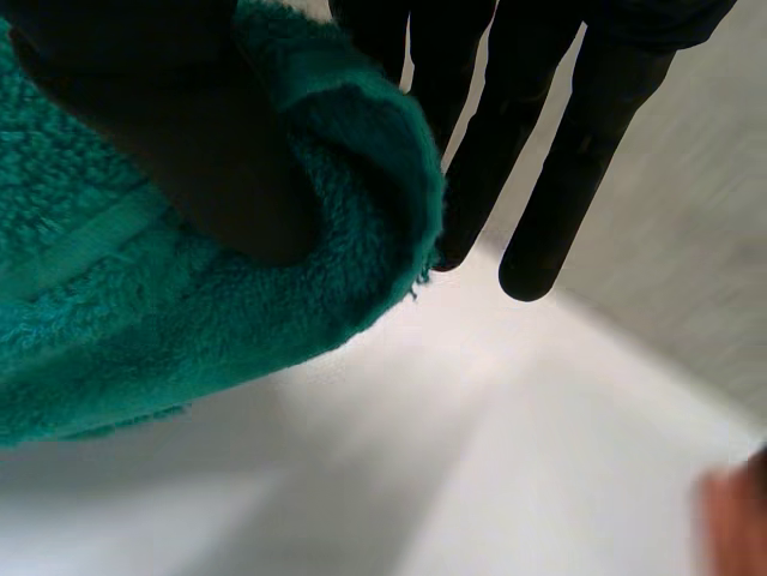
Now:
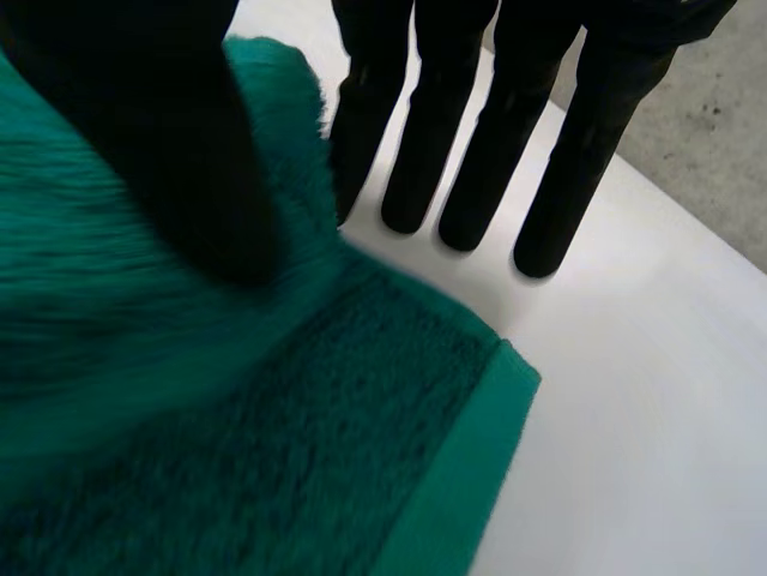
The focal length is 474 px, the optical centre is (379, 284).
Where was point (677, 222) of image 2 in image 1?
[546, 311]
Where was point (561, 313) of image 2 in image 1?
[470, 418]
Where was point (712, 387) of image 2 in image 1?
[567, 443]
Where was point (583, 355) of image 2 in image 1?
[486, 444]
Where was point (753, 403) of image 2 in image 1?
[594, 447]
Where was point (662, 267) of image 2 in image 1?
[534, 359]
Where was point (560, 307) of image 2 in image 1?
[469, 414]
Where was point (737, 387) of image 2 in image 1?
[584, 438]
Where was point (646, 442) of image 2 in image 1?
[526, 490]
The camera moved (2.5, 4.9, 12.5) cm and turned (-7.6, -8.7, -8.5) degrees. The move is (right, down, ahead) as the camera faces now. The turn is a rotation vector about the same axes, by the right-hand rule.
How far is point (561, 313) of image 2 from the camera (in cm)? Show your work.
In image 1: (470, 418)
Lens distortion: small
With the camera's turn undone = (470, 418) rotated by (7.6, 8.7, 8.5) degrees = (527, 373)
Parallax in y = 373 - 313 = 60 px
Pixels from centre = 373 - 284 = 89 px
Depth = (focal length × move down - pixels from centre × move ahead) / parallax = (474 × 4.9 - 89 × 12.5) / 60 = (2322.6 - 1112.5) / 60 = 1210.1 / 60 = 20.2 cm
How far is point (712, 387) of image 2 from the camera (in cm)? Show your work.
In image 1: (567, 443)
Lens distortion: small
With the camera's turn undone = (567, 443) rotated by (7.6, 8.7, 8.5) degrees = (624, 416)
Parallax in x = 624 - 712 = -88 px
Pixels from centre = 624 - 379 = 245 px
Depth = (focal length × move right - pixels from centre × move ahead) / parallax = (474 × 2.5 - 245 × 12.5) / (-88) = (1185 - 3062.5) / (-88) = -1877.5 / (-88) = 21.3 cm
